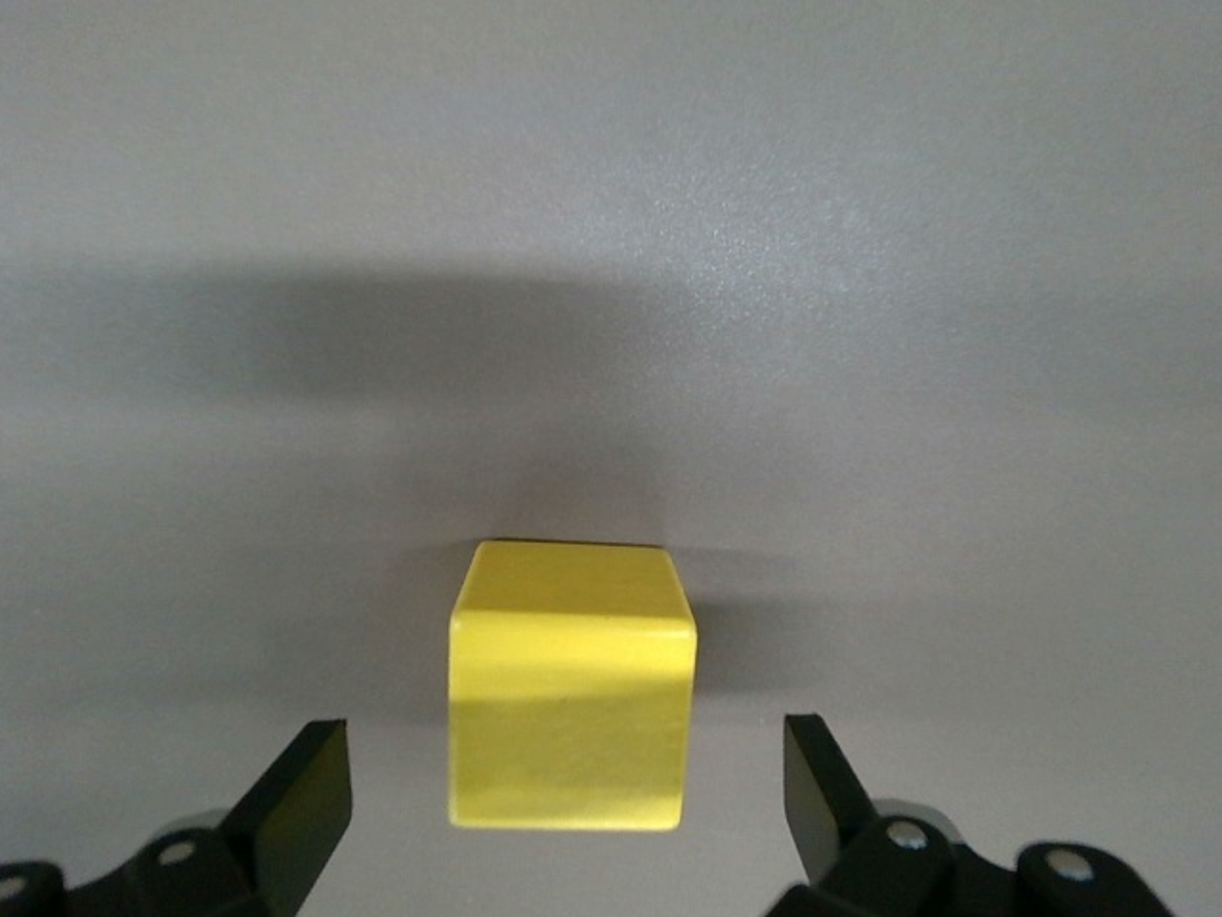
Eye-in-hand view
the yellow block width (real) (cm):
4.8
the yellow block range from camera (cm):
14.6
